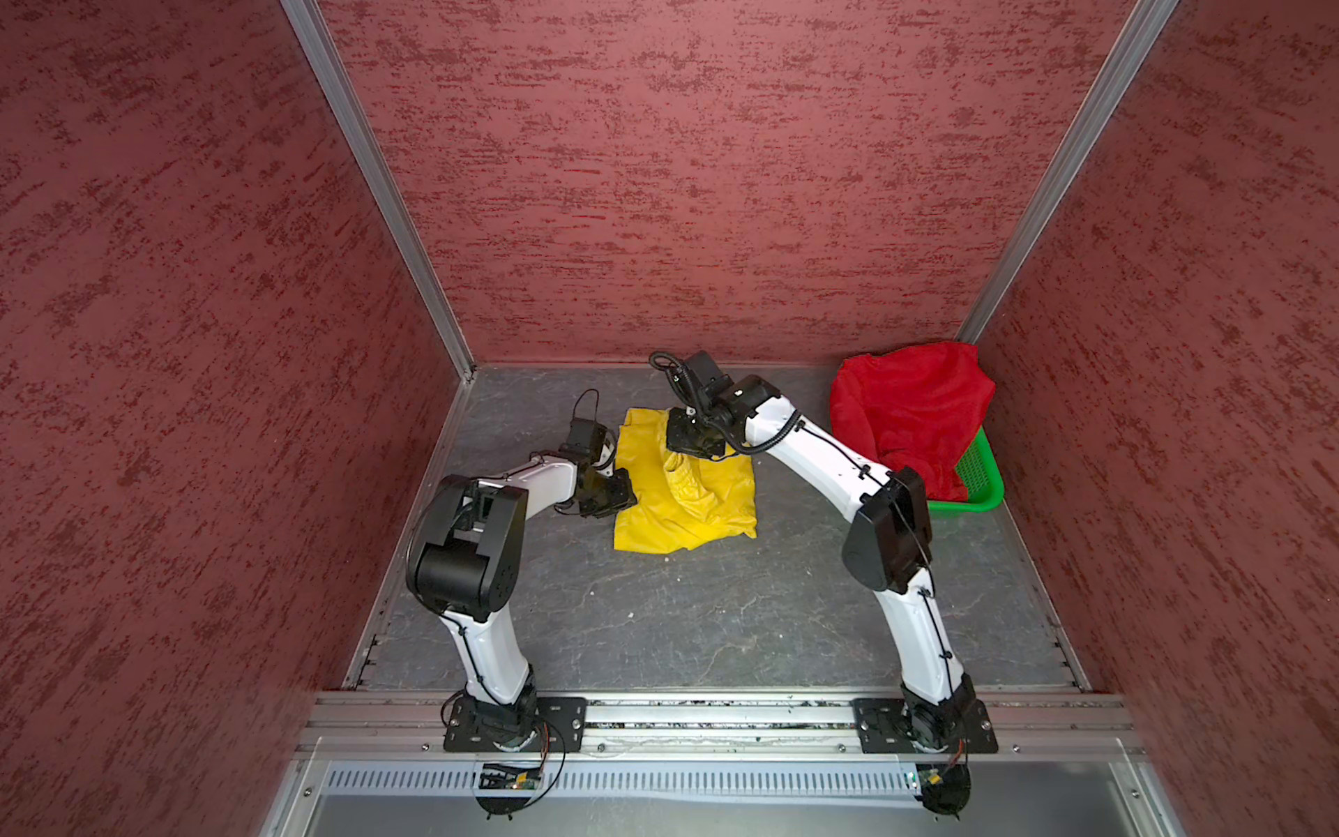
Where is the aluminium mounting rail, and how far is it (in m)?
(1030, 723), 0.770 m
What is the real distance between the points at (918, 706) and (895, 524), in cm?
30.8
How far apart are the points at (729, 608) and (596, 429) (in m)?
0.383
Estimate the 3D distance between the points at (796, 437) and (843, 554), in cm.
14.8
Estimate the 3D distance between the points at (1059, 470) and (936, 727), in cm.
52.9
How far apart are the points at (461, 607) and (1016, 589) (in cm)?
90.7
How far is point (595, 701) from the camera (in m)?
0.783
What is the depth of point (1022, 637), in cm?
84.7
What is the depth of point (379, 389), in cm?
92.9
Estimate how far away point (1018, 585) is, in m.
0.903
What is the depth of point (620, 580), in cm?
89.8
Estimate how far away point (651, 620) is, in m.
0.857
